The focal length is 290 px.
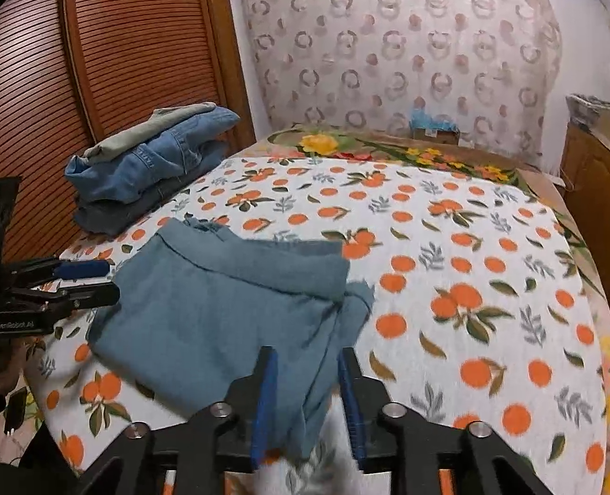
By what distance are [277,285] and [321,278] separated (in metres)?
0.033

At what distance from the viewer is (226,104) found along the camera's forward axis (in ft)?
4.388

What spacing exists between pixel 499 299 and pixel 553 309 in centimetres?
5.9

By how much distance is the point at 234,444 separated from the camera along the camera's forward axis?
6.0cm

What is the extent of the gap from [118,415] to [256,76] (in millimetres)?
2557

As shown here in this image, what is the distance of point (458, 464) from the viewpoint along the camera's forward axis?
0.179ft

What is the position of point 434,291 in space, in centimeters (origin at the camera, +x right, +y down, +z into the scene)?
(10.2, 3.2, 21.3)

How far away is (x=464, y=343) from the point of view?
0.172 meters

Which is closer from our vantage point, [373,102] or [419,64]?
[419,64]

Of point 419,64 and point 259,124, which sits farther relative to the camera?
point 259,124

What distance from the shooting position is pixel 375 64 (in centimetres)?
173.6

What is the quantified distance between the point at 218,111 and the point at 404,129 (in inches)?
71.01

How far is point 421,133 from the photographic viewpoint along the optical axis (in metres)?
1.678

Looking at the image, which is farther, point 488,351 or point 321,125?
point 321,125

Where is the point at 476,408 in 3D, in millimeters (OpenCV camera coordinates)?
(104, 93, 134)

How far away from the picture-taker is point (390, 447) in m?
0.061

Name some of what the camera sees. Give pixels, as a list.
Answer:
- slatted wooden wardrobe (77,83)

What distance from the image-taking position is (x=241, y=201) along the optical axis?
37.2 centimetres
